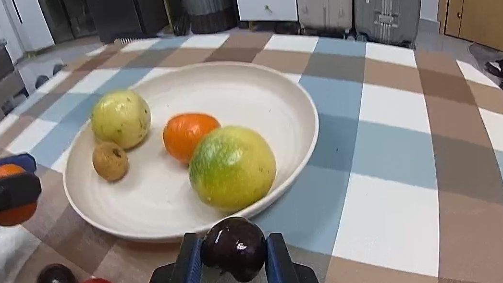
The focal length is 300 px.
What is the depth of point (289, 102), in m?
0.26
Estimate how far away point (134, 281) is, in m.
0.17
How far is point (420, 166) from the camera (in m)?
0.20
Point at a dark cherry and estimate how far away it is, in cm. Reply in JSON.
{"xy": [233, 254], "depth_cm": 11.5}
